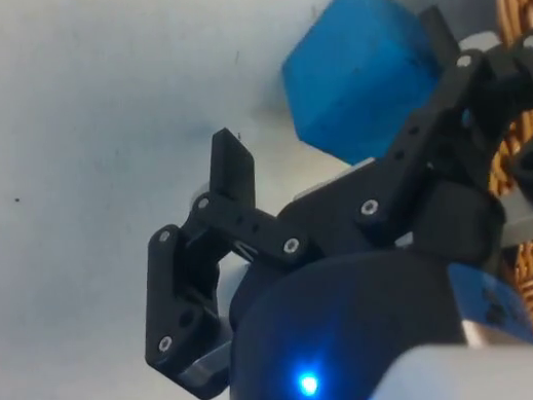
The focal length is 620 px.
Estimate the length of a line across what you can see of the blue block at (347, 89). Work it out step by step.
Real span ≈ 6.8 cm
Endpoints: (306, 142), (409, 11)
Span in pixels = √((409 - 306)² + (142 - 11)²) = 167 px
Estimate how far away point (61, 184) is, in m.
0.306
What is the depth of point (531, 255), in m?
0.349
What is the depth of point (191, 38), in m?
0.259
